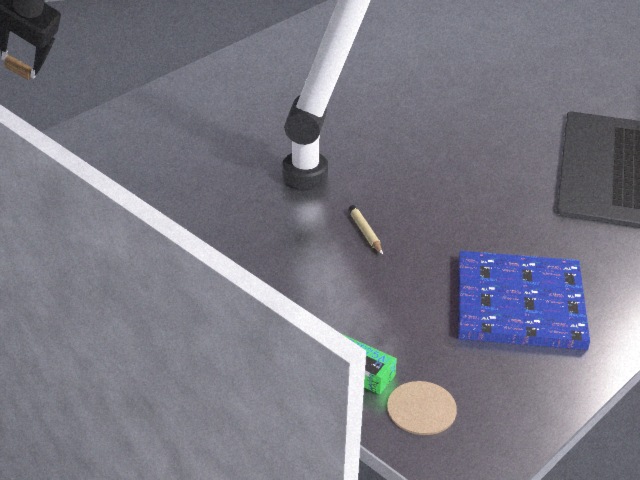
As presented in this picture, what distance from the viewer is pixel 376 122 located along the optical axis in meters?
2.122

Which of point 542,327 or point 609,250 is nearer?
point 542,327

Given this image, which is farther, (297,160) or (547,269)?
(297,160)

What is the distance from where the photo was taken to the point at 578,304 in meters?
1.682

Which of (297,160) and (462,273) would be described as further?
(297,160)

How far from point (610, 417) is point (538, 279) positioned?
1046mm

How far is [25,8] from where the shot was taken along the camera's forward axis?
1750 millimetres

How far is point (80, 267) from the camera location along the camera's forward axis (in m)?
1.166

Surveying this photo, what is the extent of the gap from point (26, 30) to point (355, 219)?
646 mm

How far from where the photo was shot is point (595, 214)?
1.879 m

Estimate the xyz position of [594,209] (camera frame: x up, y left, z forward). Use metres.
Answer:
(0.055, -0.491, 1.890)

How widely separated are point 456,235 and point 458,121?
0.369 metres

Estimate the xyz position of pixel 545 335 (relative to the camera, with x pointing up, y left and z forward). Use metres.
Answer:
(-0.147, -0.347, 1.625)

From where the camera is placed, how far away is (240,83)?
223.0 cm

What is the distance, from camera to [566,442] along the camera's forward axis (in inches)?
58.57

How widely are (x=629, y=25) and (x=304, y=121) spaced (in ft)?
3.315

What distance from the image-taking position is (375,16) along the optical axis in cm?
247.6
